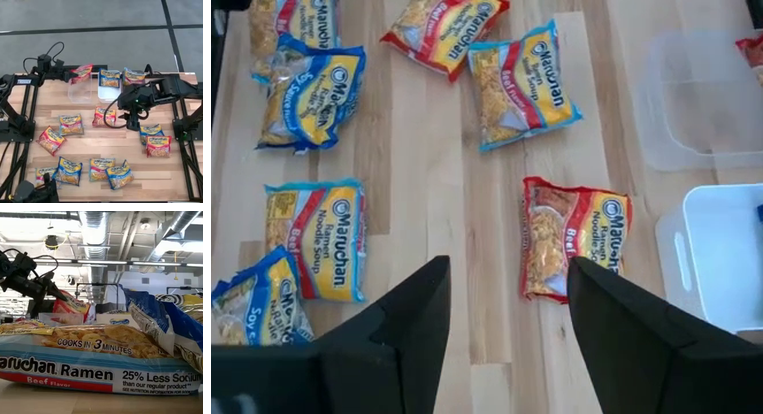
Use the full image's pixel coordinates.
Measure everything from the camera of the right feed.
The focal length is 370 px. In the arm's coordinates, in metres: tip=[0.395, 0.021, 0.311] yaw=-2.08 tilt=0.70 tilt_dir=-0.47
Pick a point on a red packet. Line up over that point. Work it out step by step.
Red packet: pixel (573, 235)
Going straight down, the gripper lands at: (493, 322)
Gap right in the image ≈ 0.086 m
Gap up in the image ≈ 0.088 m
Image right, in the arm's axes = (cos(yaw), sin(yaw)) = (cos(-2.08), sin(-2.08)) = (-0.487, -0.873)
Image up, in the arm's axes = (-sin(yaw), cos(yaw)) = (0.873, -0.487)
Move = gap right × image right + gap up × image up = 0.086 × (-0.487, -0.873) + 0.088 × (0.873, -0.487) = (0.035, -0.118) m
New position = tip + move = (0.395, 0.021) + (0.035, -0.118) = (0.430, -0.097) m
Distance to move = √(0.035² + (-0.118)²) = 0.123 m
Already lined up (within 0.02 m)? 0.123 ≥ 0.02, so no
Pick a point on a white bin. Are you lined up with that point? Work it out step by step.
White bin: pixel (719, 265)
Going straight down, the gripper lands at: (493, 322)
Gap right in the image ≈ 0.255 m
Gap up in the image ≈ 0.061 m
Image right, in the arm's axes = (cos(yaw), sin(yaw)) = (cos(-2.08), sin(-2.08)) = (-0.487, -0.873)
Image up, in the arm's axes = (-sin(yaw), cos(yaw)) = (0.873, -0.487)
Move = gap right × image right + gap up × image up = 0.255 × (-0.487, -0.873) + 0.061 × (0.873, -0.487) = (-0.071, -0.252) m
New position = tip + move = (0.395, 0.021) + (-0.071, -0.252) = (0.324, -0.231) m
Distance to move = √((-0.071)² + (-0.252)²) = 0.262 m
Lined up (within 0.02 m)? 0.262 ≥ 0.02, so no
